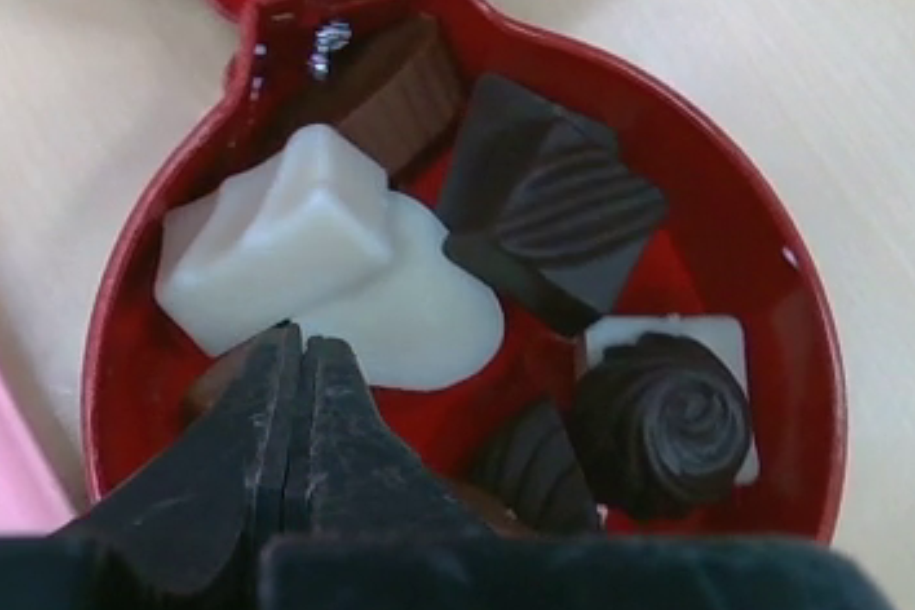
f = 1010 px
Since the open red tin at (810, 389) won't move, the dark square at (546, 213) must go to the right in the image to meet it.
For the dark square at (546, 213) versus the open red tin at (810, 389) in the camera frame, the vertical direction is up.
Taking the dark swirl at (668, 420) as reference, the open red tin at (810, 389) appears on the right side in the photo.
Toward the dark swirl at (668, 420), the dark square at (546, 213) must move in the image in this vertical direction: down.
